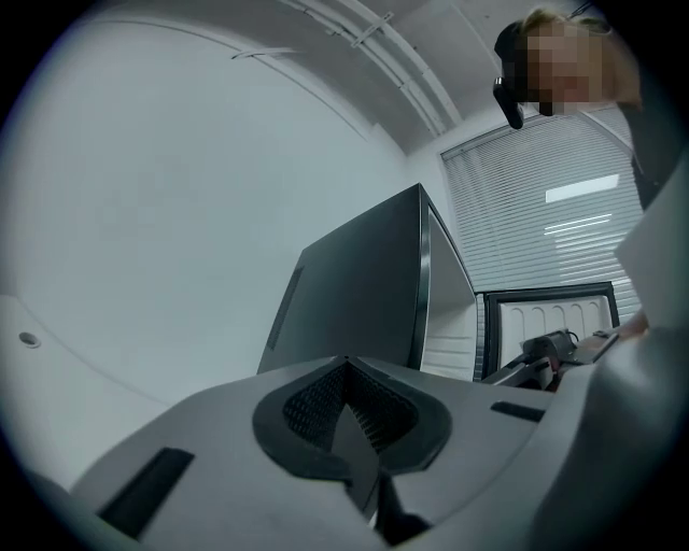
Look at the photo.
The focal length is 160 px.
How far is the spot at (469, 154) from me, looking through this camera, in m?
0.749
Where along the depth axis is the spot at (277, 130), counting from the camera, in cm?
46.4
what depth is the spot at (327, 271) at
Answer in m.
0.269
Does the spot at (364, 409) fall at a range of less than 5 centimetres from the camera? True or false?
false
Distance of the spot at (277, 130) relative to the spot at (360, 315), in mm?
709
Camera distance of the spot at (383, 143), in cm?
99.5
